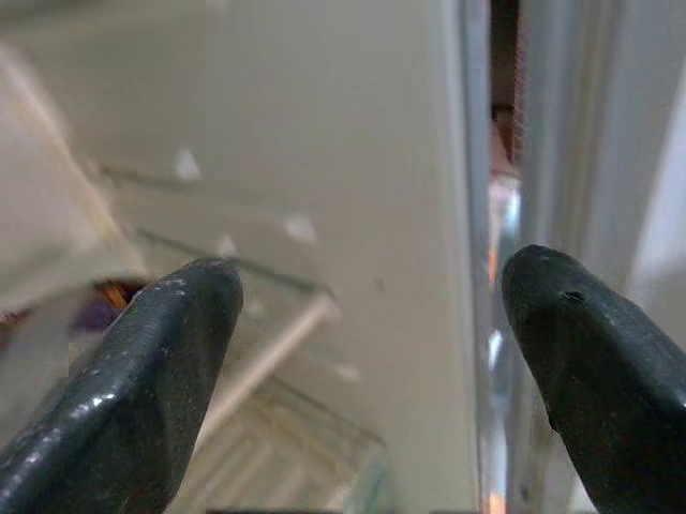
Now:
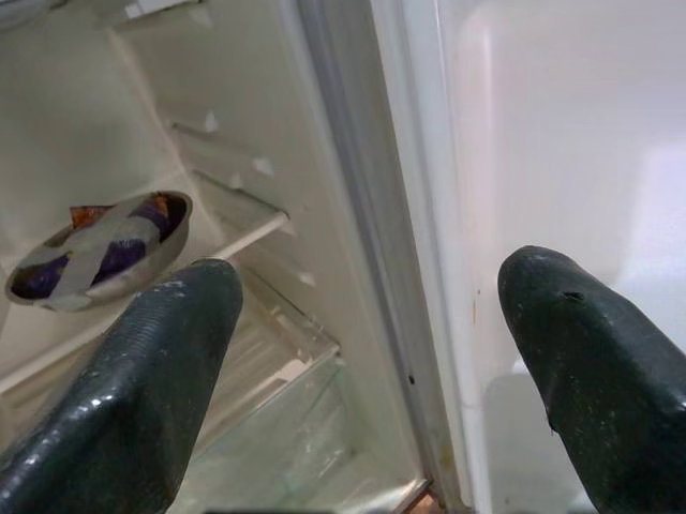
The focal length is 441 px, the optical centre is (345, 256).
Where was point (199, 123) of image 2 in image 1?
[164, 169]
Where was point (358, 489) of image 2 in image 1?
out of view
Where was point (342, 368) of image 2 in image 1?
[386, 472]
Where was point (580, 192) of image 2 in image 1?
out of view
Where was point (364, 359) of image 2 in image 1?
[433, 463]
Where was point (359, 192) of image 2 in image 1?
hidden
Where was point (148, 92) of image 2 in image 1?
[56, 122]
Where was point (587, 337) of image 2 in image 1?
on the gripper
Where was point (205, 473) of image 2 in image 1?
out of view
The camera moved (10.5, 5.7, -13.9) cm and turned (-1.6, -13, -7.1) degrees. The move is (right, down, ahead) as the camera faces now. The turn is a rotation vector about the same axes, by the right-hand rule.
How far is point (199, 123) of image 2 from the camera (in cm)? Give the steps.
Same point in image 1: (164, 169)
Lens distortion: small
Corrected for the turn = (164, 169) rotated by (1.6, 13, 7.1) degrees = (284, 147)
Parallax in x = 284 - 199 = 85 px
Pixels from centre = 284 - 345 = -61 px
Depth = (focal length * move right - pixels from centre * move ahead) / parallax = (441 * 10.5 - (-61) * (-13.9)) / 85 = (4630.5 - 847.9) / 85 = 3782.6 / 85 = 44.5 cm
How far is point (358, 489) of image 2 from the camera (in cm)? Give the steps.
Same point in image 1: out of view, so can't triangulate
Estimated depth ≈ 59.8 cm
